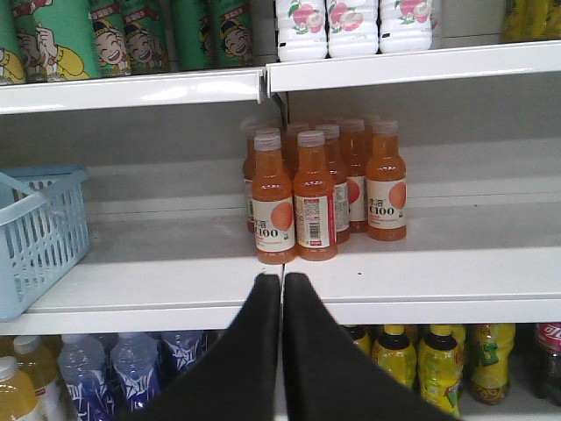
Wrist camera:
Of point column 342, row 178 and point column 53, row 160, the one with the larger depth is point column 53, row 160.
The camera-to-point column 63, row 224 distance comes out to 684 millimetres.
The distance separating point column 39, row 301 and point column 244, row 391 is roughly 657 millimetres.
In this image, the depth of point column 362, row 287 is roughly 592 millimetres.
